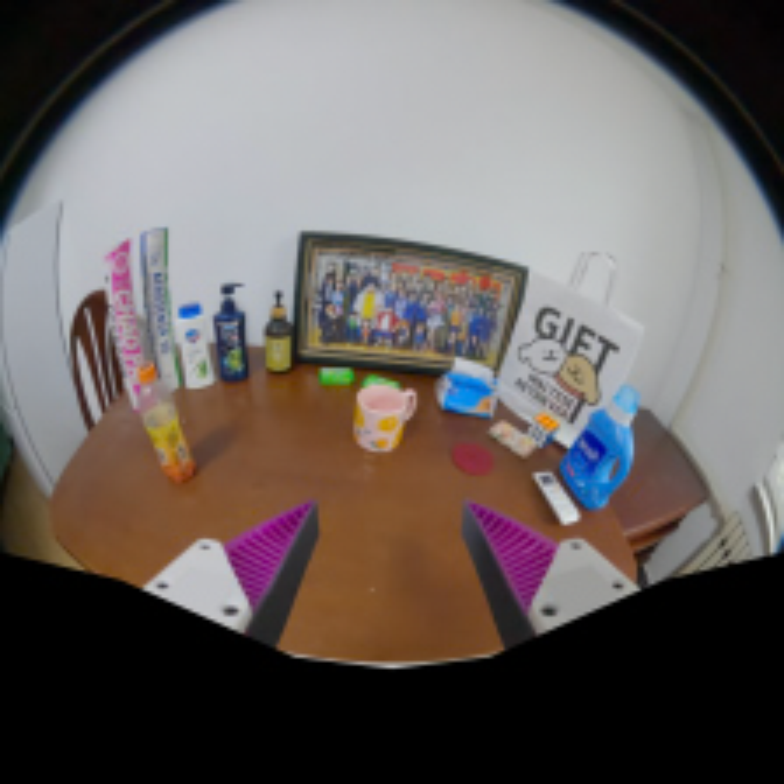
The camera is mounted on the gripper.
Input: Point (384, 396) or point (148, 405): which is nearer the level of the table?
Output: point (384, 396)
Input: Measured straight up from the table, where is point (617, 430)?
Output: 0.169 m
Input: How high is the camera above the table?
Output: 0.412 m
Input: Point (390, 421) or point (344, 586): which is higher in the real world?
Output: point (390, 421)
